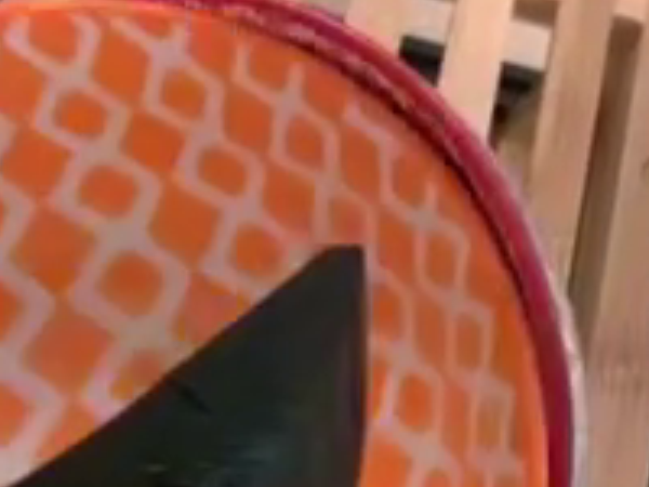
the surface at (170, 387) camera distance (cm) ... 8
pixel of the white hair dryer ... Not in this picture.
orange bowl position in the image ... (27, 323)
the surface at (186, 384) depth from viewpoint (cm) ... 8
